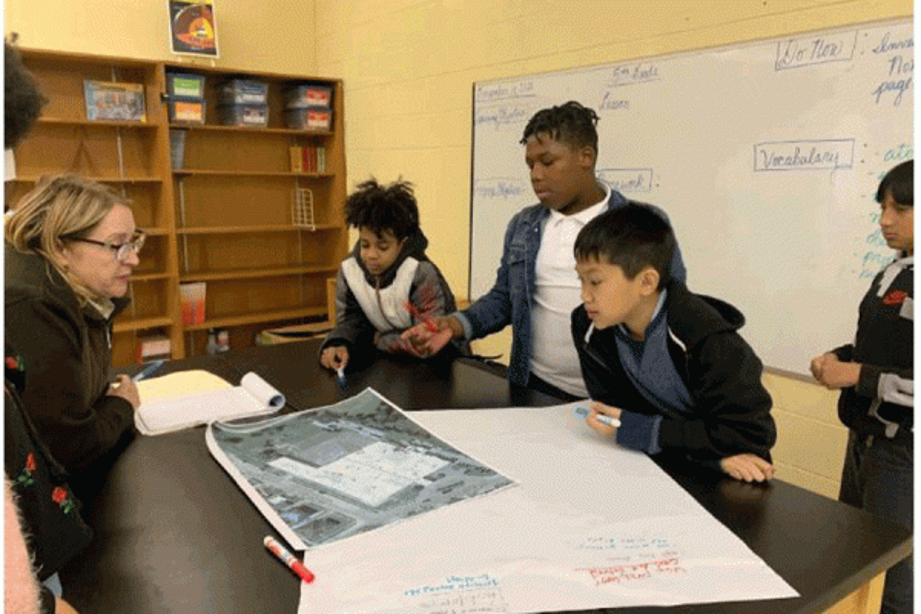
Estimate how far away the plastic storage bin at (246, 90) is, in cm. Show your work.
Opposite edges: (218, 91), (268, 93)
Real size ~ 32.5 cm
Apparent size = sqrt((268 - 218)**2 + (93 - 91)**2) = 50 px
Focal length ~ 670 px
Distance from the camera = focal length * real size / apparent size = 670 * 32.5 / 50 = 435.5 cm
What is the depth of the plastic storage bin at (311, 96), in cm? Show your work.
Opposite edges: (285, 97), (332, 95)
Real size ~ 32.4 cm
Apparent size = sqrt((332 - 285)**2 + (97 - 95)**2) = 47 px
Distance from the camera = focal length * real size / apparent size = 670 * 32.4 / 47 = 461.9 cm
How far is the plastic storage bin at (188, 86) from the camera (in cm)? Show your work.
Opposite edges: (166, 86), (205, 86)
Real size ~ 23.2 cm
Apparent size = 205 - 166 = 39 px
Distance from the camera = focal length * real size / apparent size = 670 * 23.2 / 39 = 398.6 cm
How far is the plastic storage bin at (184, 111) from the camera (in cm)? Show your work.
Opposite edges: (168, 110), (205, 110)
Real size ~ 22.4 cm
Apparent size = 205 - 168 = 37 px
Distance from the camera = focal length * real size / apparent size = 670 * 22.4 / 37 = 405.6 cm
